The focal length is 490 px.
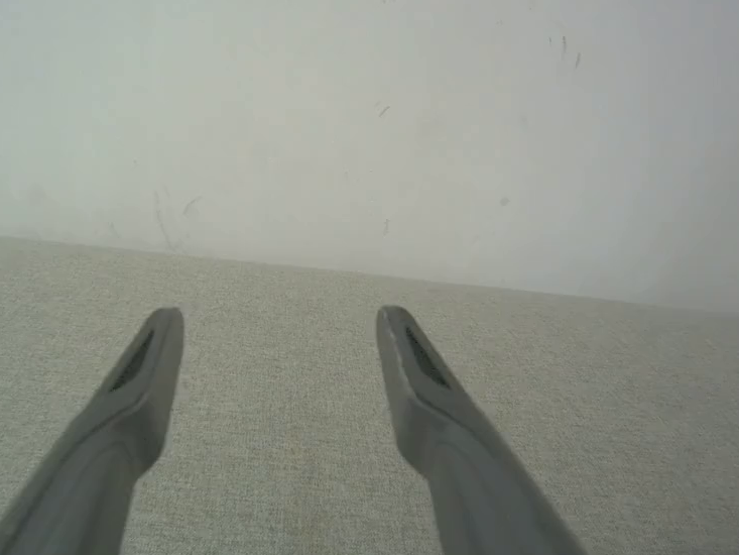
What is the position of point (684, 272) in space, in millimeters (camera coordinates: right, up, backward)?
(382, 5, -649)

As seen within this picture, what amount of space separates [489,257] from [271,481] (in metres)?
0.450

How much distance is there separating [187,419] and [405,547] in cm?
12.5

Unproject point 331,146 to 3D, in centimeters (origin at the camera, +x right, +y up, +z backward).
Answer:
(-4.3, 14.2, -53.5)

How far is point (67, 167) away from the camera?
517mm

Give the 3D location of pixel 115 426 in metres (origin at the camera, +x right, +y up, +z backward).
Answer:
(-0.038, -0.022, -0.069)

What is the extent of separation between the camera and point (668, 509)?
0.856ft

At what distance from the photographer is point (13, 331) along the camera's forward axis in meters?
0.285

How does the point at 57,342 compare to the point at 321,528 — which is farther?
the point at 57,342

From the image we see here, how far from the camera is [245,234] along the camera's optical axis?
57.7 centimetres

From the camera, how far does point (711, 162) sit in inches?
22.88

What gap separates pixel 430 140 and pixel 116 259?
342 mm

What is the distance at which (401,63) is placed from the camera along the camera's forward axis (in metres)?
0.500

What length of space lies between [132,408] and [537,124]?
0.547m

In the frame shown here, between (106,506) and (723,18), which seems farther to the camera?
(723,18)

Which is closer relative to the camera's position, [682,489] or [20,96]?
[682,489]

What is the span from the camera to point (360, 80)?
50.3cm

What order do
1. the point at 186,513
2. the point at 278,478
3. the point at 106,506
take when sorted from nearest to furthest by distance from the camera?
1. the point at 106,506
2. the point at 186,513
3. the point at 278,478

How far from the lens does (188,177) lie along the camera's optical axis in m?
0.536

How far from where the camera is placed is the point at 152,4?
0.448m

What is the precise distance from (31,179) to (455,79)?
0.482 meters

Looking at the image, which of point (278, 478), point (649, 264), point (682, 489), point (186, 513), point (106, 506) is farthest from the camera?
point (649, 264)

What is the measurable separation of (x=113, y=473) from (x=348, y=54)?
493 millimetres
